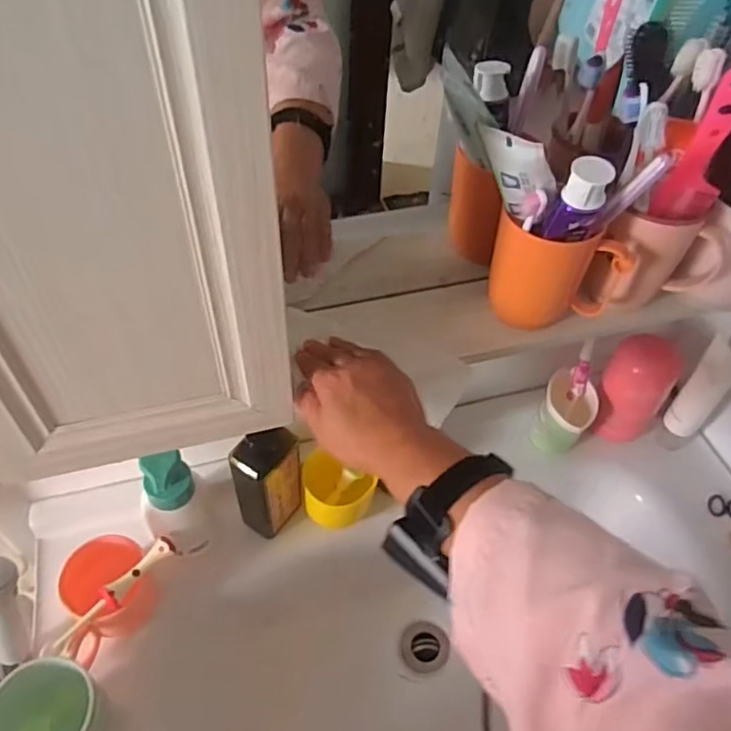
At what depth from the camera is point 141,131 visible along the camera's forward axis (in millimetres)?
300

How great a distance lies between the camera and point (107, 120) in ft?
0.961

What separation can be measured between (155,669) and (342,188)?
6.540 ft

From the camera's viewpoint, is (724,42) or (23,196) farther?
(724,42)

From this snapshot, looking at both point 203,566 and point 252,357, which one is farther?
point 203,566

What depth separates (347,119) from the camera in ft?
7.199

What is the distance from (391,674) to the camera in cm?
76.0

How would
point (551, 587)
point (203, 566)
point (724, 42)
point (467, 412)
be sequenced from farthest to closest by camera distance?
point (467, 412), point (203, 566), point (724, 42), point (551, 587)

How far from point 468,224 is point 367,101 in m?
1.738

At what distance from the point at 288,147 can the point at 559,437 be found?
1.557 ft

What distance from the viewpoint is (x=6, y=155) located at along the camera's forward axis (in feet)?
0.962

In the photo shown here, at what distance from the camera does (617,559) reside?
12.31 inches

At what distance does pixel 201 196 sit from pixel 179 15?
90mm

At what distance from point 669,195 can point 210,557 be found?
22.61 inches

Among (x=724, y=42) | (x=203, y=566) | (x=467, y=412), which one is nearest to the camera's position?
(x=724, y=42)

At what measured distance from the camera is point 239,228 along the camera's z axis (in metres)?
0.351

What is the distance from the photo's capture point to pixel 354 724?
73.6 centimetres

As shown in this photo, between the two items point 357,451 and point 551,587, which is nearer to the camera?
point 551,587

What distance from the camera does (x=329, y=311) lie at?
0.570m

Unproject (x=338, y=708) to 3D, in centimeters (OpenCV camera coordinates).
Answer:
(-3.2, 41.2, 73.5)

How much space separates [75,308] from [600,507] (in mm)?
640

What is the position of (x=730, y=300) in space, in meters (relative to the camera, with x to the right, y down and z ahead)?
(0.354, -0.063, 0.594)

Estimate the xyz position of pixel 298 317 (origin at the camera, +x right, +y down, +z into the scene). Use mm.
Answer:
(-61, -43, 558)
